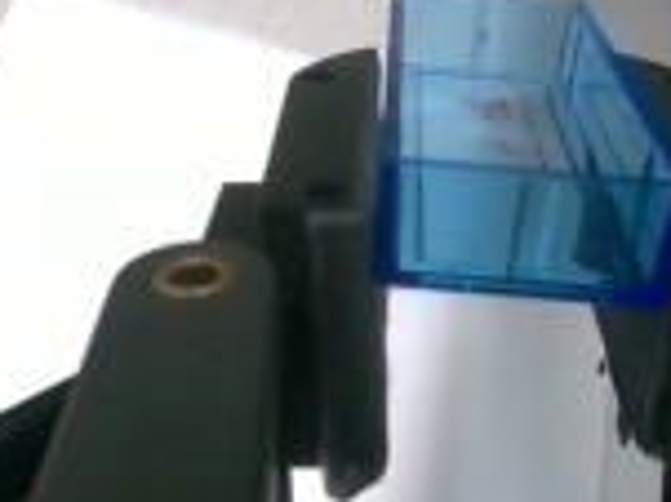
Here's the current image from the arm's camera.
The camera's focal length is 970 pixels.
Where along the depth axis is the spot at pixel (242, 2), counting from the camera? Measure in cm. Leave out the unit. 23.5
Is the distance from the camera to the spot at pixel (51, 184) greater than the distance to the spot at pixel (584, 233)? Yes
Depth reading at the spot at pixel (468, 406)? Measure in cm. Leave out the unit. 19.8
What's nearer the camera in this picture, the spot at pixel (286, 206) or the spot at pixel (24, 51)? spot at pixel (286, 206)
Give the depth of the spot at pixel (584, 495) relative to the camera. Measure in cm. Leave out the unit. 19.3
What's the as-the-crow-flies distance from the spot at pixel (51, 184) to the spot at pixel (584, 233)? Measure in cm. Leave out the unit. 14.5
